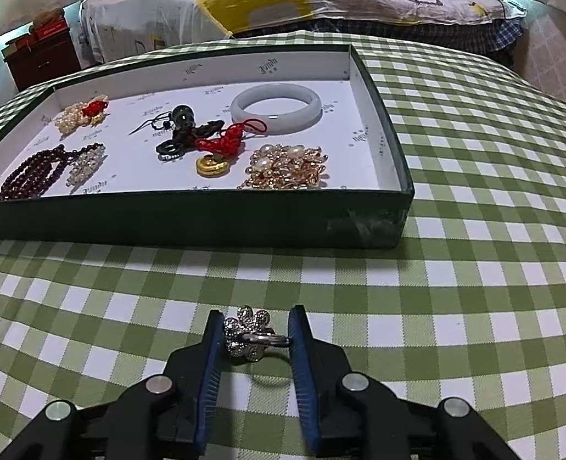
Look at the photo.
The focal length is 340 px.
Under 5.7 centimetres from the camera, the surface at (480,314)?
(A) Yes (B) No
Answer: B
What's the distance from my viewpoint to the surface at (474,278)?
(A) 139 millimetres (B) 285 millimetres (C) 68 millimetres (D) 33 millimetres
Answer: A
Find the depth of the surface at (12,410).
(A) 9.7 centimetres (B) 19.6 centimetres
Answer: A
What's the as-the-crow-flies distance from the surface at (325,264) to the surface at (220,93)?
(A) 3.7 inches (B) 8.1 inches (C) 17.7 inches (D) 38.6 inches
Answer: B
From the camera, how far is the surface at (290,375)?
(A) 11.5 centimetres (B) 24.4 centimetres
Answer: A
